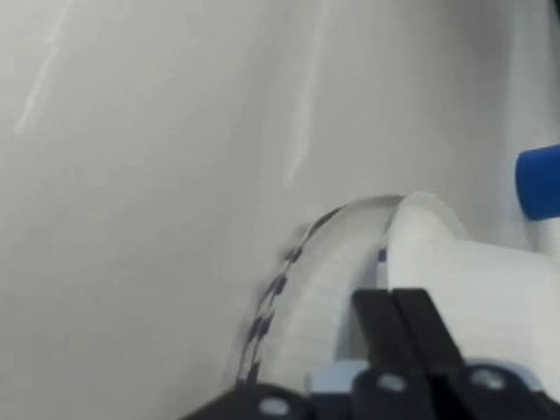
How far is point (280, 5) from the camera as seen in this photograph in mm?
230

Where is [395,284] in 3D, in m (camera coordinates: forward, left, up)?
(0.184, -0.025, -0.016)

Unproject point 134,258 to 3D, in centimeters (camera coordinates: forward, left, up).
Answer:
(17.3, 3.0, -1.0)

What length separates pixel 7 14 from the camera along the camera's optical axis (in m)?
0.155

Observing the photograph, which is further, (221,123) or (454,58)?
(454,58)

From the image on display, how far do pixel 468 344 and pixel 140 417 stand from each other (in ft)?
0.226

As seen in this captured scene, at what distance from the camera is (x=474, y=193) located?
1.049 ft

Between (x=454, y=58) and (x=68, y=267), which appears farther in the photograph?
(x=454, y=58)

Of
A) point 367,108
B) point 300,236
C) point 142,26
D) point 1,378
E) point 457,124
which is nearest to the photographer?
point 1,378

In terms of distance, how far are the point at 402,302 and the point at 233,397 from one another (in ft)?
0.160

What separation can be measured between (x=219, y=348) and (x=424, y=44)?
0.157 meters

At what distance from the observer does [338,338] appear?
0.603ft

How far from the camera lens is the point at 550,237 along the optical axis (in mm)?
378

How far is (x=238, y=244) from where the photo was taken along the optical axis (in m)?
0.201

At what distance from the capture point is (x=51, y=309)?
15.4 centimetres

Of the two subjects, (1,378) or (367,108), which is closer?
(1,378)

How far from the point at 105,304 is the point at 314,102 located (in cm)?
9.7

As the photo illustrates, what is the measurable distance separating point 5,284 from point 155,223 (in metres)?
0.041

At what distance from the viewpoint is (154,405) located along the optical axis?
172 mm

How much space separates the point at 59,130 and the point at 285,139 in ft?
0.248

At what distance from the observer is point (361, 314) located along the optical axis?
158 millimetres

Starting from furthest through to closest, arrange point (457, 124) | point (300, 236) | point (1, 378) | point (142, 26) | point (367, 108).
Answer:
point (457, 124), point (367, 108), point (300, 236), point (142, 26), point (1, 378)

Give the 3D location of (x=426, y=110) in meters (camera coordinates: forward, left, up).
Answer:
(0.296, -0.050, 0.034)
